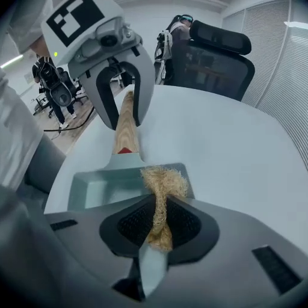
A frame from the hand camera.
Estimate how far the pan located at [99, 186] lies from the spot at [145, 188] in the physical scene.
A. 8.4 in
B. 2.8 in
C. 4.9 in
B. 2.8 in

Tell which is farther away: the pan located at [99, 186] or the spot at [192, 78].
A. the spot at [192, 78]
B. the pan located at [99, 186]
A. the spot at [192, 78]

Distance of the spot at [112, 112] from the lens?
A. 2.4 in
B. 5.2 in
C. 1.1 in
B. 5.2 in

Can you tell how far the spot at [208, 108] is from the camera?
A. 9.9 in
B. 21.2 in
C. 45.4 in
A. 9.9 in

